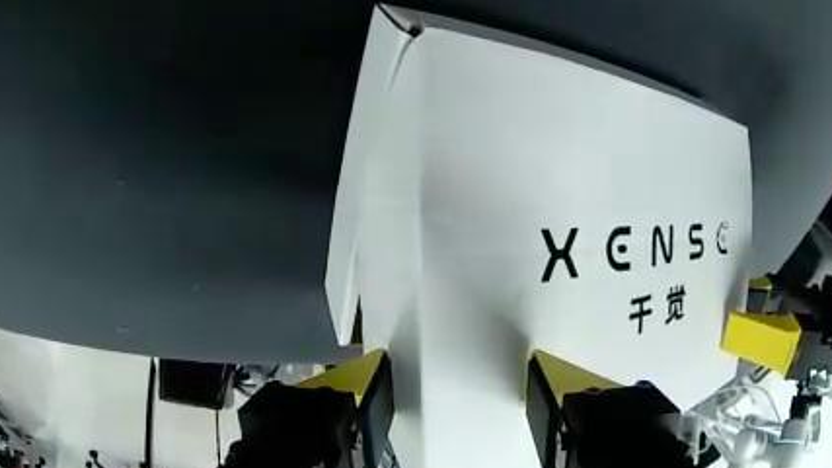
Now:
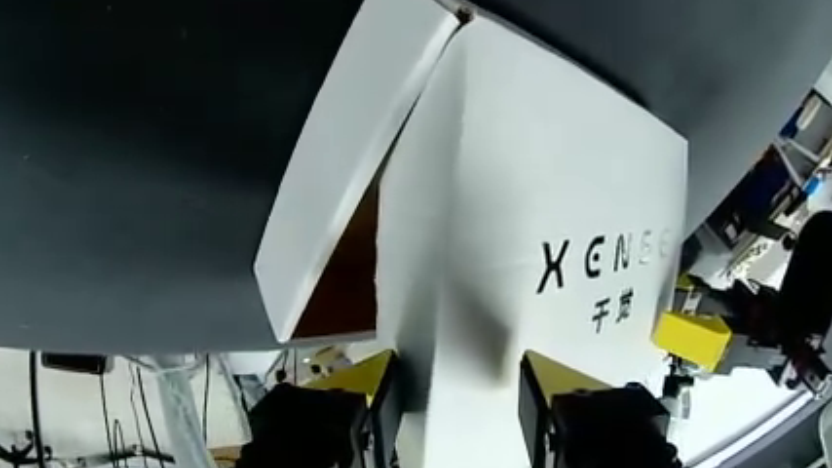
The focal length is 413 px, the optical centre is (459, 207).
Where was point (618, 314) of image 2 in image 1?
[668, 314]
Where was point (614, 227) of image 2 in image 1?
[646, 218]
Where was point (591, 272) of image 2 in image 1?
[617, 264]
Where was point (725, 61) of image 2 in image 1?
[783, 36]
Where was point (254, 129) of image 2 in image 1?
[303, 151]
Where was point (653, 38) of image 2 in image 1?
[686, 20]
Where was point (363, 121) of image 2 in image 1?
[374, 129]
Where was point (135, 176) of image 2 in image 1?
[209, 195]
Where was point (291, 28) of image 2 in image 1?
[316, 63]
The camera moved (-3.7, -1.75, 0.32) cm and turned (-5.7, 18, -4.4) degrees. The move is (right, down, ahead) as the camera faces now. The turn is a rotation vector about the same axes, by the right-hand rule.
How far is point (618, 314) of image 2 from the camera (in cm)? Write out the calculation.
Match in image 1: (668, 314)
Lens distortion: too large to triangulate
Depth by eye ≈ 17.1 cm
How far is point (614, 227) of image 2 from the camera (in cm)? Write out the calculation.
Match in image 1: (646, 218)
Lens distortion: too large to triangulate
Depth by eye ≈ 15.1 cm
